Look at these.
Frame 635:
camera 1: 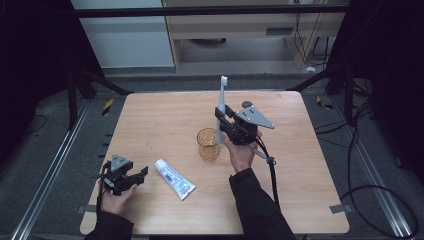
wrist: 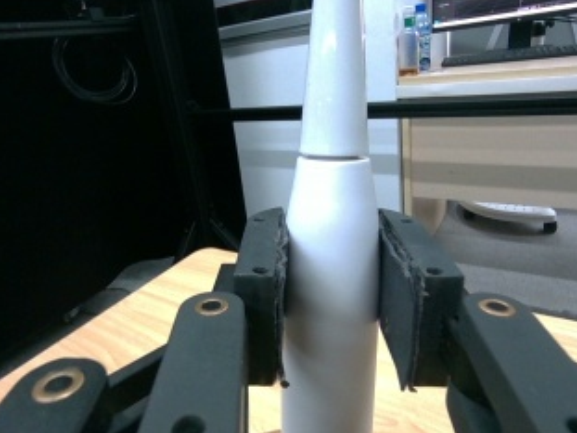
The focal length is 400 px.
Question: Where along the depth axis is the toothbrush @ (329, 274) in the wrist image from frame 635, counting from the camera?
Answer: 0.1 m

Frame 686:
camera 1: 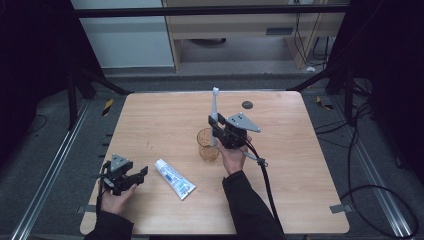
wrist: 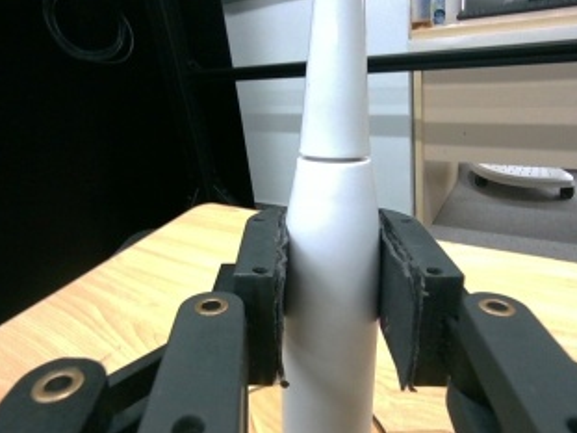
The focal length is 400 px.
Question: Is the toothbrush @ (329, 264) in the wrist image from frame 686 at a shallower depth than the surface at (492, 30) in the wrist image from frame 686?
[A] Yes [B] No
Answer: A

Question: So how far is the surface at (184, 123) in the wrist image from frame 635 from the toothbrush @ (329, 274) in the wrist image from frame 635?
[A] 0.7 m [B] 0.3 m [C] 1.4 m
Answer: C

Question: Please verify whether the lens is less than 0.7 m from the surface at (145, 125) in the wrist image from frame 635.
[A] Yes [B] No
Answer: B

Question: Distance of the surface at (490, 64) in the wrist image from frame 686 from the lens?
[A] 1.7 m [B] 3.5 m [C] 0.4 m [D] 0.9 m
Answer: D

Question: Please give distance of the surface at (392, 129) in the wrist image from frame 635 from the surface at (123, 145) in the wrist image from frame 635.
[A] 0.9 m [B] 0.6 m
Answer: A

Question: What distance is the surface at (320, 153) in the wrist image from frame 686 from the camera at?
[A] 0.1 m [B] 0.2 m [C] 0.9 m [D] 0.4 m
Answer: A

